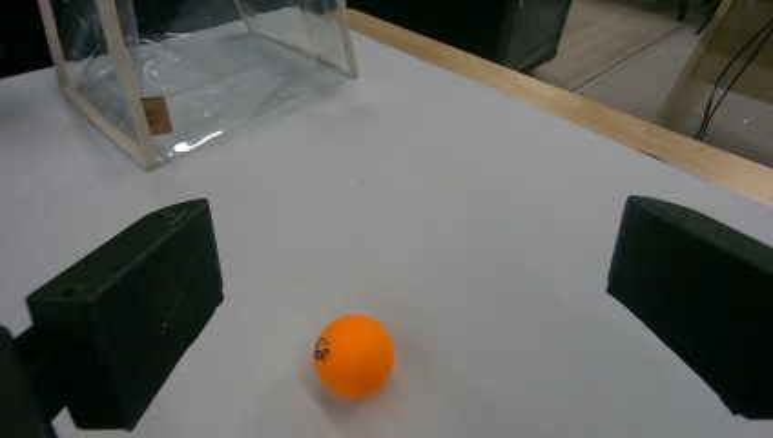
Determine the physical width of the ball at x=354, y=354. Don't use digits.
Four centimetres
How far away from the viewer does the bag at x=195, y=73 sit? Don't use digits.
Forty-six centimetres
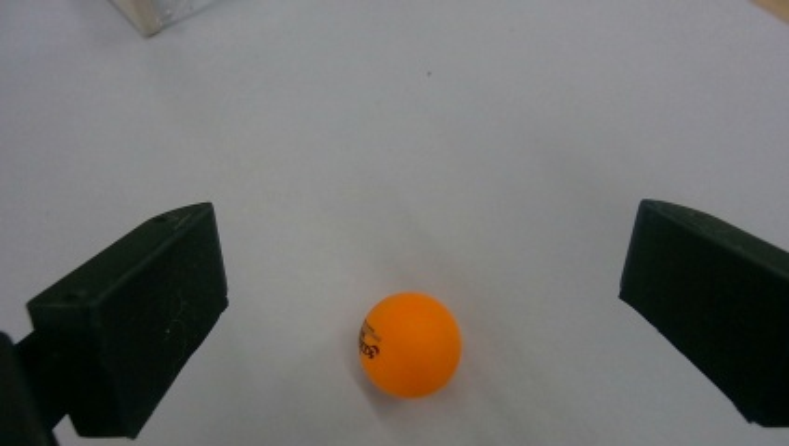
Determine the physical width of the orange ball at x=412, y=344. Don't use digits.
Four centimetres
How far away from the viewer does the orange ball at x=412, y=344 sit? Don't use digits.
Fourteen centimetres
